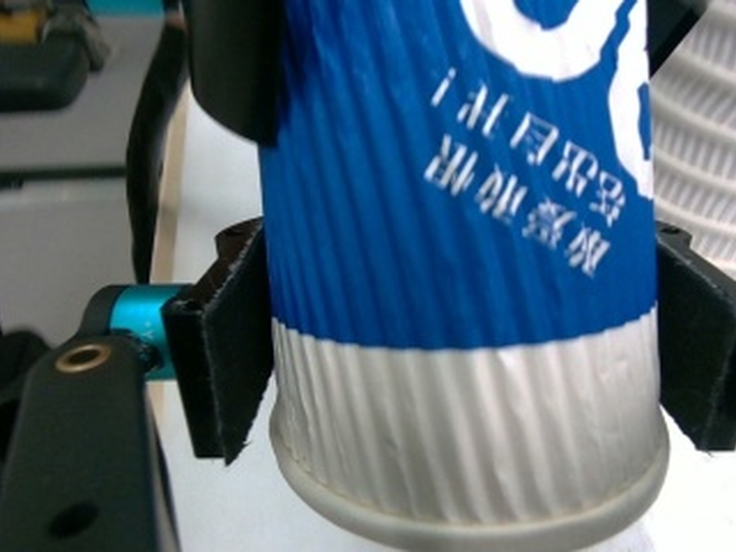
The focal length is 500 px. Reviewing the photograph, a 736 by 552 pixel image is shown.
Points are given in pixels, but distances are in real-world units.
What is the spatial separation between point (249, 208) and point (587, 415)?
0.31 m

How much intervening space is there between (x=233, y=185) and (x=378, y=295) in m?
0.32

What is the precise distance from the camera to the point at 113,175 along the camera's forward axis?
4.911ft

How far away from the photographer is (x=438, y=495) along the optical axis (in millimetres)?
67

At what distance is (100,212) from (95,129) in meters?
0.47

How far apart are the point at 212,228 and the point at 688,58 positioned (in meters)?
0.28

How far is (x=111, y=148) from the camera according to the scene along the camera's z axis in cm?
160.6

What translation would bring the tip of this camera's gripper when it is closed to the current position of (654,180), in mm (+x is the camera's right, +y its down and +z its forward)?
(80, -39, 51)

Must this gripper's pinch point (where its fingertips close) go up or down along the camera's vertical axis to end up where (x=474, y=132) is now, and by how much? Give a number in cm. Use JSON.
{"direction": "up", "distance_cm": 2.6}

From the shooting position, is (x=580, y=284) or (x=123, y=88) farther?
(x=123, y=88)

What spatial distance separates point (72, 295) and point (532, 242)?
1.30 metres

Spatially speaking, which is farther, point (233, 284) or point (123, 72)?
point (123, 72)

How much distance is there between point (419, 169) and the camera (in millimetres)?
69

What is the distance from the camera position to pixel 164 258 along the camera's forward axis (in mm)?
311

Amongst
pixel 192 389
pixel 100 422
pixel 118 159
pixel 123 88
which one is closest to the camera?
pixel 100 422

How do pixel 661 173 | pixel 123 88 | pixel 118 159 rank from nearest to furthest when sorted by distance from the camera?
pixel 661 173 → pixel 118 159 → pixel 123 88

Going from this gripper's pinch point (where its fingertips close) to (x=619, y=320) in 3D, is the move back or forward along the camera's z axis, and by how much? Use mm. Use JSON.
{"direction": "back", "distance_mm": 42}

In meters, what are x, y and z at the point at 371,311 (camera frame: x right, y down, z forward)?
(0.001, 0.005, 0.066)

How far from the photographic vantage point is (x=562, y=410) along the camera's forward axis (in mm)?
65

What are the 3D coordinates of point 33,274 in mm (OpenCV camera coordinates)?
(-772, -3, 1215)

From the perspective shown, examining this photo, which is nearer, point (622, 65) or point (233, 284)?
point (622, 65)

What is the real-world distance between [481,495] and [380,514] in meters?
0.01

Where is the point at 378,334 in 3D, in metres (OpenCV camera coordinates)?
(0.002, 0.008, 0.066)

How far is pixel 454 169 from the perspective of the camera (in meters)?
0.07

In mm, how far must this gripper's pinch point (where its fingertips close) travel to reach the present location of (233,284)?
47

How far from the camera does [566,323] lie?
0.06 meters

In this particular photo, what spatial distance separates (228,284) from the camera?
86 mm
